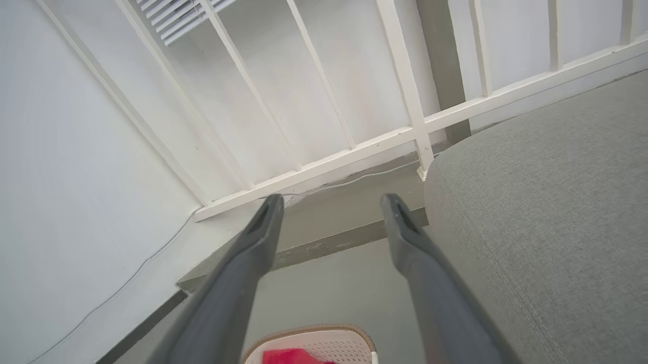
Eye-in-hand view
The real-world distance between the spot at pixel (124, 277) and the spot at pixel (126, 140) is approximately 46 cm.
Of the spot at pixel (556, 167) and the spot at pixel (477, 105), the camera is farther from the spot at pixel (477, 105).
The z-distance from the camera to the spot at pixel (124, 277) is 82 cm.
